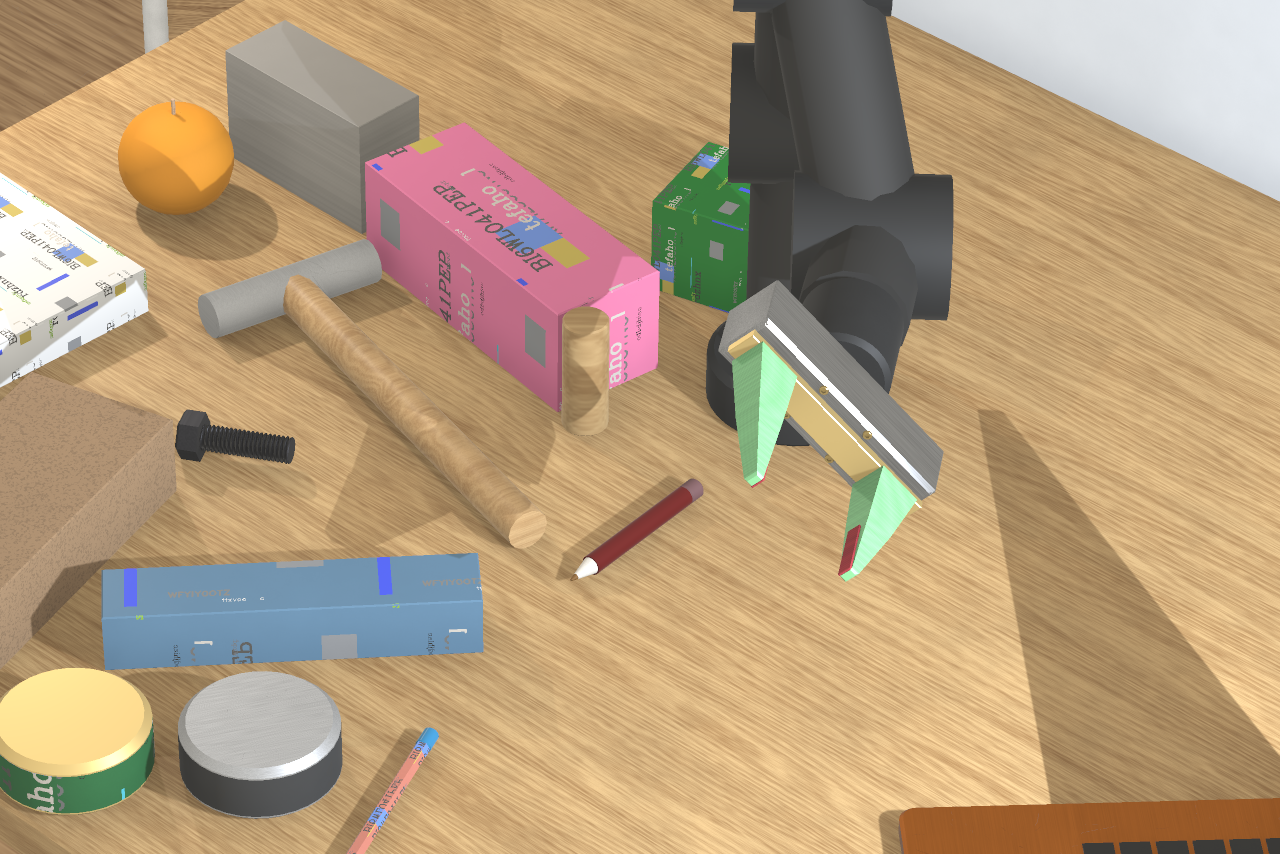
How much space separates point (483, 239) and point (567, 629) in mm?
283

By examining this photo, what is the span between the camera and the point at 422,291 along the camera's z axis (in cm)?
280.5

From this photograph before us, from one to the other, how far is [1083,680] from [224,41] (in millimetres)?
805

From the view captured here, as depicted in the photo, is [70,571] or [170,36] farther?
[170,36]

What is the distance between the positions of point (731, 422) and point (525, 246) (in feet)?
0.522

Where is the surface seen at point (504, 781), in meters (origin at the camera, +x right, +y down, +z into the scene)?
(-0.071, 0.186, 2.471)

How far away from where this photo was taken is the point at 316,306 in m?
2.763

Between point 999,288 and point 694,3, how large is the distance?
36.4cm

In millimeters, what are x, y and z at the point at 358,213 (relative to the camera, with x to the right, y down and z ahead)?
(-171, -129, 2858)

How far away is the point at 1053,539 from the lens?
2.640 meters

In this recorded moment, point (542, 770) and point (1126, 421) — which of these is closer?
point (542, 770)

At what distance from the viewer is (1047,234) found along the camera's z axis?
9.438 ft

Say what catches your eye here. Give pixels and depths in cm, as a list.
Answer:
- bolt (228, 440): 267.3 cm
- box (506, 258): 272.6 cm

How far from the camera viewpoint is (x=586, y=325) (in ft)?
8.757

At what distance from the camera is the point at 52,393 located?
8.688ft

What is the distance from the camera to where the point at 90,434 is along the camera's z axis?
2.619 metres

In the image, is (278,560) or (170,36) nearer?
(278,560)

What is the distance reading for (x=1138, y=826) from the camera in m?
2.433
